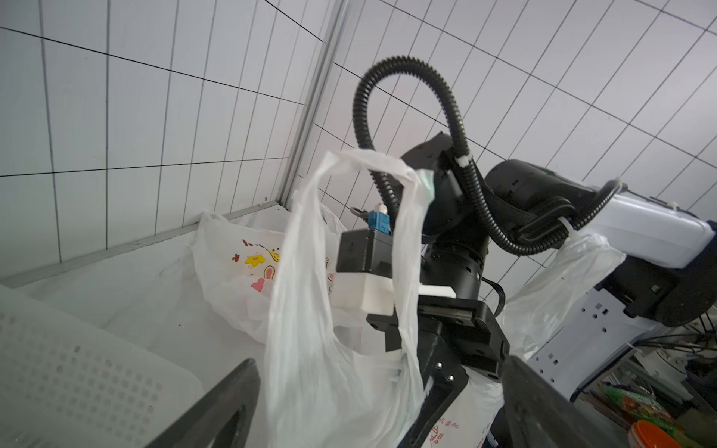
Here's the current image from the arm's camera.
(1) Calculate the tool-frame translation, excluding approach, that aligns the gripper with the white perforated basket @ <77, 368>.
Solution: Left: 287 millimetres and down: 140 millimetres.
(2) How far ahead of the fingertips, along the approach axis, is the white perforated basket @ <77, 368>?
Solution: 99 millimetres.
